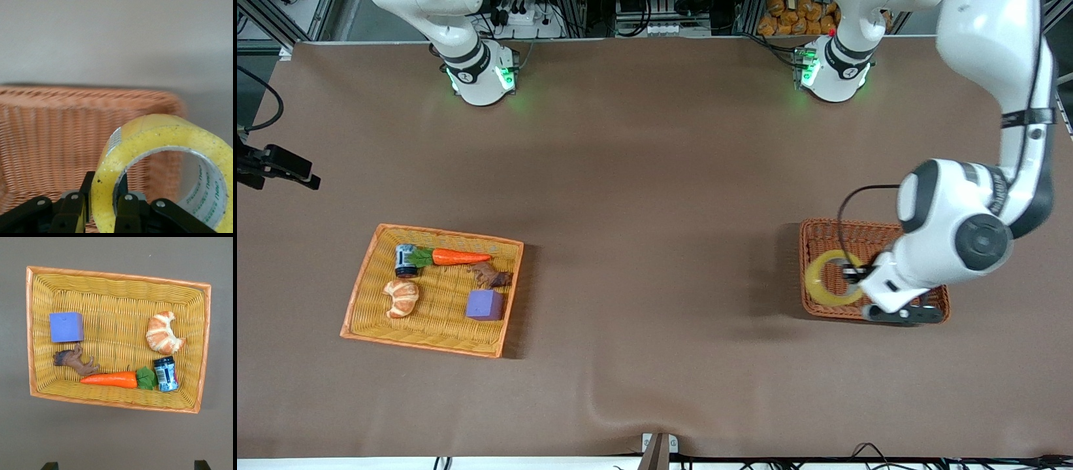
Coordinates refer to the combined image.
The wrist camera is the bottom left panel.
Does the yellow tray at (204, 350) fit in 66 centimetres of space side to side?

yes

